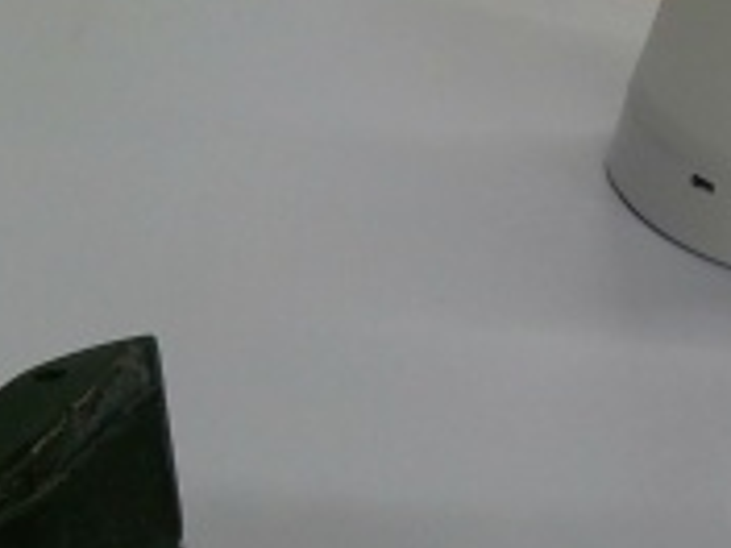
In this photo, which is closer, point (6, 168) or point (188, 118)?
point (6, 168)

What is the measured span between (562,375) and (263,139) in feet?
0.348

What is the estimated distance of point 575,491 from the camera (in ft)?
0.547

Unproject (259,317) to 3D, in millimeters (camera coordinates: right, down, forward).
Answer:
(-21, 9, 194)

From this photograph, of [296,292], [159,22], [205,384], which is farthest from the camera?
[159,22]

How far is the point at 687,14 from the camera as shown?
0.226m

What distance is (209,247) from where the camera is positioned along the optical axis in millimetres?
210

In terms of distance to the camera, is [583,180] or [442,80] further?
[442,80]

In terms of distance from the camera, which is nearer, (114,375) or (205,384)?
(114,375)

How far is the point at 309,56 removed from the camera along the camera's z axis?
0.968 ft

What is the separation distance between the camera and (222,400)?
0.571 ft

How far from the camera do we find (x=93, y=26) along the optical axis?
28.4 centimetres

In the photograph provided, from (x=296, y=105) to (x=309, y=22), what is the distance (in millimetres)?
57

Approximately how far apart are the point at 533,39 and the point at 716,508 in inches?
8.67

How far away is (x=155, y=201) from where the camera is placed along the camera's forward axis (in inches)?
8.69

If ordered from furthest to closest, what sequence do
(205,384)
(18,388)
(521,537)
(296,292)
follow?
(296,292)
(205,384)
(521,537)
(18,388)

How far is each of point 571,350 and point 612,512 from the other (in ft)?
0.149

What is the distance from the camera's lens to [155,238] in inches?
8.25

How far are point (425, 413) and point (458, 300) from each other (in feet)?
0.124

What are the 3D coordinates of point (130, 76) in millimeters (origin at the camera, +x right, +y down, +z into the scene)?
(-62, -53, 265)

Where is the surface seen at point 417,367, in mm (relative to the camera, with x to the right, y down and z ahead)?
(11, 20, 188)

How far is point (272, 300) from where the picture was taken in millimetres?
198
